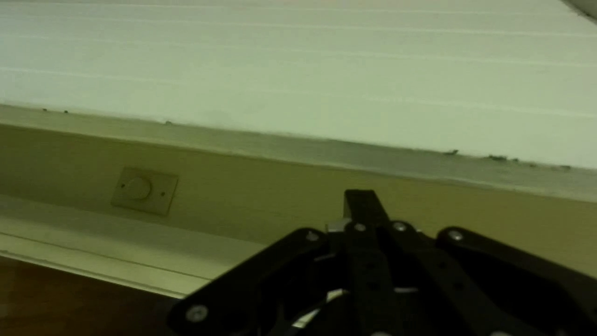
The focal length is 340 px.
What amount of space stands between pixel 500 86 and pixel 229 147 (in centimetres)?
15.4

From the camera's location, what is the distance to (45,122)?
203 millimetres

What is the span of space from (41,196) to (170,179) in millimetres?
249

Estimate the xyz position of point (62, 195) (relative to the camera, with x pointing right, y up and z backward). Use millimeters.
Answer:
(-422, -46, -607)

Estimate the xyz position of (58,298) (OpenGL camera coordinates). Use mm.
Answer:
(-1207, -642, -1707)

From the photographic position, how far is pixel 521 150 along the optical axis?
15.3 cm

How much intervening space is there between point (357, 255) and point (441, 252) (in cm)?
2.6

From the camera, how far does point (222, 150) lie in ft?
0.59

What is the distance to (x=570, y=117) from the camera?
6.68 inches

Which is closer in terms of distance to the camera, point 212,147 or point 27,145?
point 212,147

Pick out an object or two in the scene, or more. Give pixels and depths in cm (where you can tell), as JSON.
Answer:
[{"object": "door", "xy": [280, 65]}, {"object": "switch plate", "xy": [146, 191], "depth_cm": 58.2}]

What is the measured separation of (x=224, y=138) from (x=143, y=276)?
444 millimetres

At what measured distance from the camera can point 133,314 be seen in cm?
219.3

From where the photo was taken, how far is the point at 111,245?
557 millimetres

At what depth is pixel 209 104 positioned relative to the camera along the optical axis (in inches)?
7.66

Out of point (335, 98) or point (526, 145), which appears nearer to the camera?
point (526, 145)

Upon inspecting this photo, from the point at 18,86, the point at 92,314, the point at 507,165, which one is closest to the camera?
the point at 507,165

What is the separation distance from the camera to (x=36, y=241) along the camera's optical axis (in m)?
0.58
